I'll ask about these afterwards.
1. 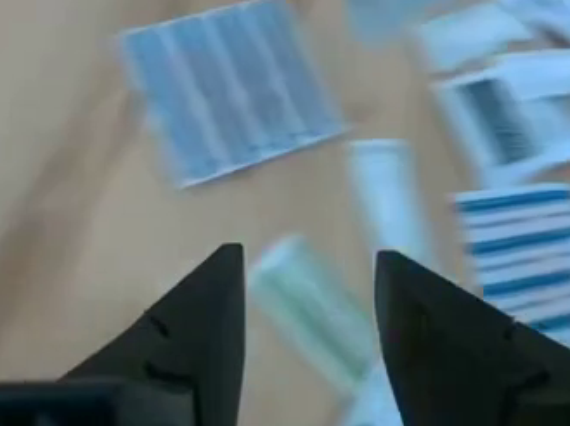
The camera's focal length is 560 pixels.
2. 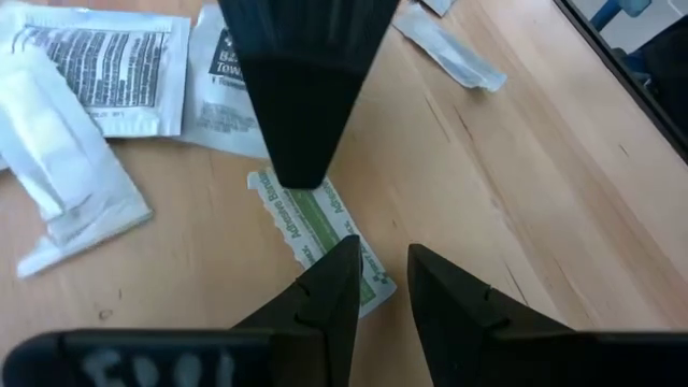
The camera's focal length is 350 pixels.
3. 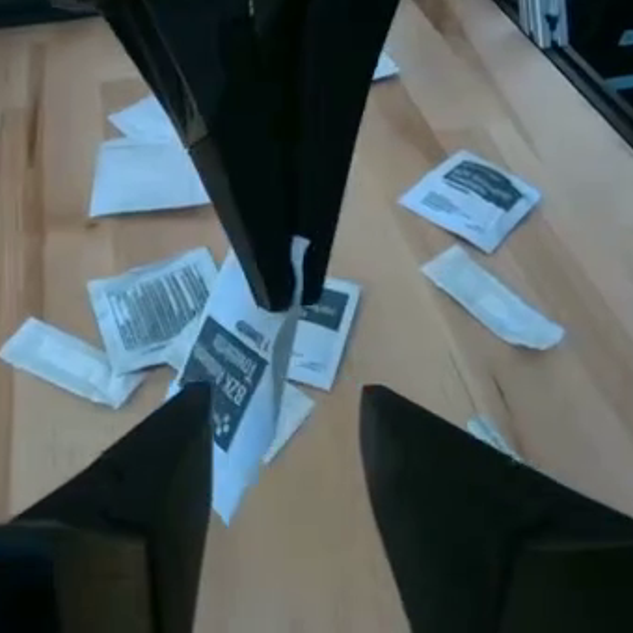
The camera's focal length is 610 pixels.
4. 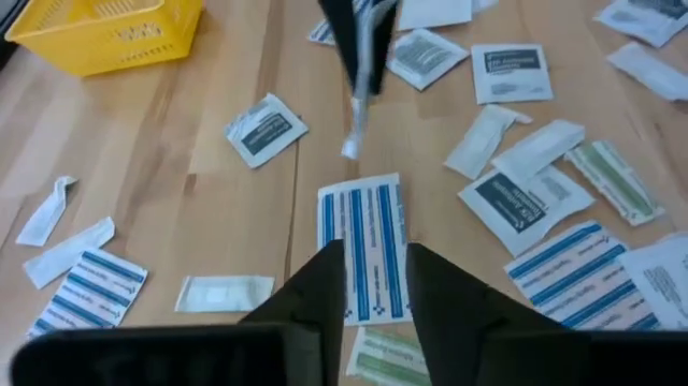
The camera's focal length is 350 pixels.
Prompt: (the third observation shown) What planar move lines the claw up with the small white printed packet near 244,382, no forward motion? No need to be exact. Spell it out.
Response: left by eight millimetres / up by one millimetre

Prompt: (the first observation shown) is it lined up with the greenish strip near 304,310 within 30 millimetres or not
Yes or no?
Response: no

